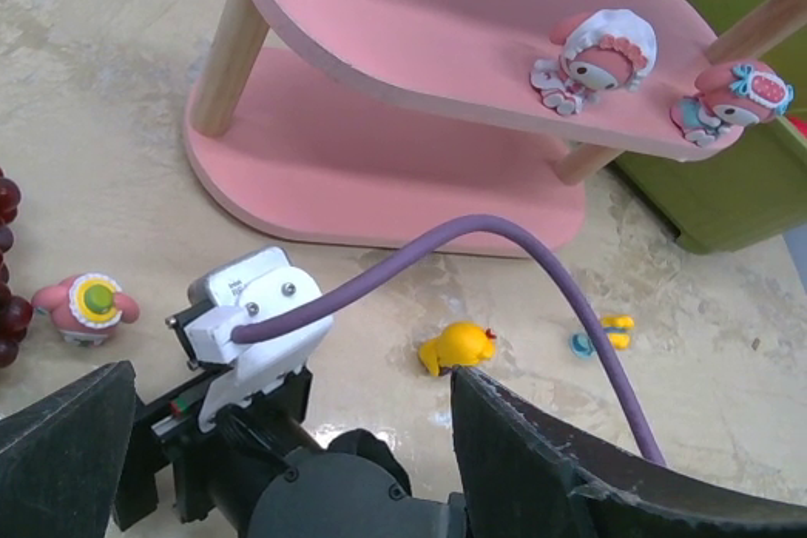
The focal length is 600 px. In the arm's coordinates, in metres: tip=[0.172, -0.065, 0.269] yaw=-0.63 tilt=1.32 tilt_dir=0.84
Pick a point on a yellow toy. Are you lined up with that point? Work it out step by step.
Yellow toy: at (465, 346)
Spot straight below the gripper: (184, 469)
Error right in the picture ≈ 0.203 m
Error up in the picture ≈ 0.107 m
Picture right, in the arm's axes = (cos(yaw), sin(yaw)) = (cos(-0.63), sin(-0.63)) = (0.808, -0.589)
Picture up, in the arm's axes = (-sin(yaw), cos(yaw)) = (0.589, 0.808)
Move = error right · picture right + error up · picture up = 0.203 · (0.808, -0.589) + 0.107 · (0.589, 0.808) = (0.227, -0.033) m
Target = tip + move = (0.172, -0.065) + (0.227, -0.033) = (0.399, -0.098) m
Distance to move = √(0.227² + (-0.033)²) = 0.229 m
Lined up (within 0.02 m)? 0.229 ≥ 0.02, so no
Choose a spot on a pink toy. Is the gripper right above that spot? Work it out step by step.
Pink toy: at (88, 304)
Spot straight below the gripper: (184, 469)
Error right in the picture ≈ -0.054 m
Error up in the picture ≈ 0.096 m
Picture right, in the arm's axes = (cos(yaw), sin(yaw)) = (cos(-0.63), sin(-0.63)) = (0.808, -0.589)
Picture up, in the arm's axes = (-sin(yaw), cos(yaw)) = (0.589, 0.808)
Move = error right · picture right + error up · picture up = -0.054 · (0.808, -0.589) + 0.096 · (0.589, 0.808) = (0.013, 0.109) m
Target = tip + move = (0.172, -0.065) + (0.013, 0.109) = (0.185, 0.044) m
Distance to move = √(0.013² + 0.109²) = 0.110 m
Lined up (within 0.02 m)? 0.110 ≥ 0.02, so no
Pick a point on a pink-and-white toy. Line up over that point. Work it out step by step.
Pink-and-white toy: at (610, 45)
Spot straight below the gripper: (184, 469)
Error right in the picture ≈ 0.175 m
Error up in the picture ≈ 0.200 m
Picture right, in the arm's axes = (cos(yaw), sin(yaw)) = (cos(-0.63), sin(-0.63)) = (0.808, -0.589)
Picture up, in the arm's axes = (-sin(yaw), cos(yaw)) = (0.589, 0.808)
Move = error right · picture right + error up · picture up = 0.175 · (0.808, -0.589) + 0.200 · (0.589, 0.808) = (0.259, 0.059) m
Target = tip + move = (0.172, -0.065) + (0.259, 0.059) = (0.431, -0.006) m
Distance to move = √(0.259² + 0.059²) = 0.266 m
Already lined up (within 0.02 m)? 0.266 ≥ 0.02, so no
